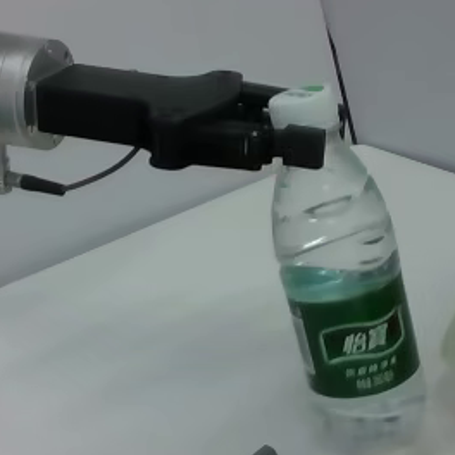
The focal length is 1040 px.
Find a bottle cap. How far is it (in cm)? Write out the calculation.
Location: (311, 105)
Edge pixels: (269, 106), (336, 106)
Size in the image = 336 - 269 = 67 px
True size ≈ 3.1 cm
Depth = focal length × true size / size in the image = 1040 × 3.1 / 67 = 48.1 cm
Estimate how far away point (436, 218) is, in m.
0.821
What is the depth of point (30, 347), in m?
0.792
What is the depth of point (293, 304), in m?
0.506
